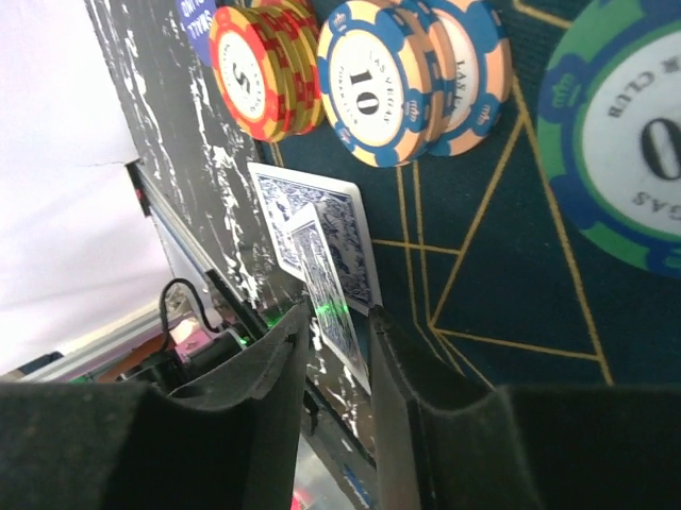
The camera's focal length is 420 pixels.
[request] Going by depth from the camera, is the point at (103, 94) the nearer one relative to the point at (527, 235)? (Y/N)
[reply] N.
[request] Which has the larger distance to the camera, the point at (143, 311) or the point at (275, 152)?
[reply] point at (143, 311)
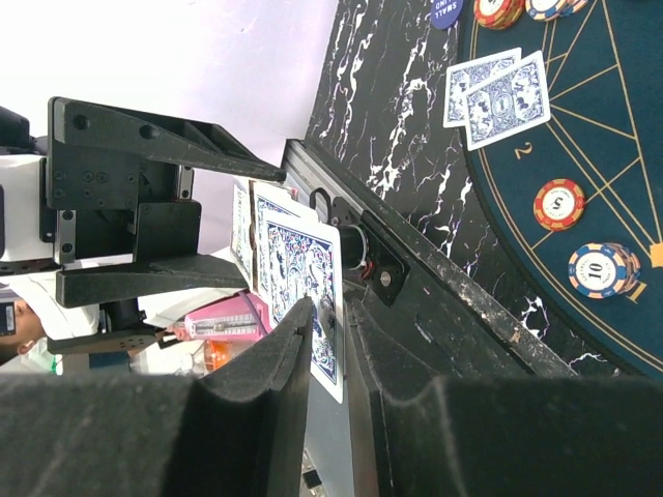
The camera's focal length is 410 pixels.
[request] Going by depth from the camera, is the point at (512, 345) the nearer one relative to the point at (569, 143)? (Y/N)
[reply] N.
[request] Which has the larger distance to the camera, the point at (581, 39) or the point at (436, 359)?
[reply] point at (436, 359)
